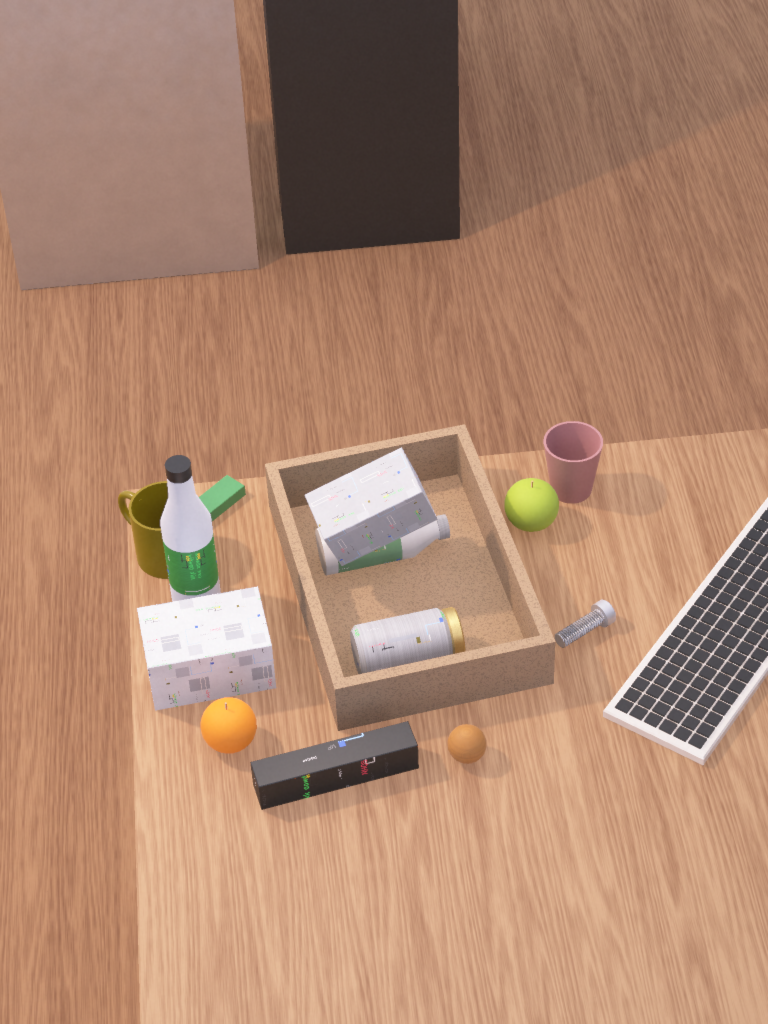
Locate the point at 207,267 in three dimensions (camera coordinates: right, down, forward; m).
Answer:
(-0.335, -0.464, 4.003)

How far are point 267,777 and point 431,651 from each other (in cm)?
25.3

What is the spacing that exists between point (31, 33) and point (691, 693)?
6.015 feet

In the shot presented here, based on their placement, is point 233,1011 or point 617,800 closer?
point 233,1011

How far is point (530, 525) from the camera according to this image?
260.9cm

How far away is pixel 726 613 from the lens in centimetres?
251.3

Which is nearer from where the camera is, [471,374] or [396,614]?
[396,614]

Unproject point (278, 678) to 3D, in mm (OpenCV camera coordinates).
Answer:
(-124, 196, 2487)

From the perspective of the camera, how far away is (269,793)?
2335 millimetres

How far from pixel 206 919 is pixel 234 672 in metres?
0.312

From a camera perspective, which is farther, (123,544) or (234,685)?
(123,544)

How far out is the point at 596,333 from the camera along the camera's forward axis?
385.8 centimetres

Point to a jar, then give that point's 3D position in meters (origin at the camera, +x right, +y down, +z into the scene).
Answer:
(406, 639), at (0.026, 0.148, 2.438)

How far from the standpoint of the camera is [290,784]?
233.5cm

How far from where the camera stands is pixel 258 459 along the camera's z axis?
11.984ft

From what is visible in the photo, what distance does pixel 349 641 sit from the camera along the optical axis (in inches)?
99.20

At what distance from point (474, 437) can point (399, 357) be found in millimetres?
252

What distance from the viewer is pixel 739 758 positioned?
2.382m
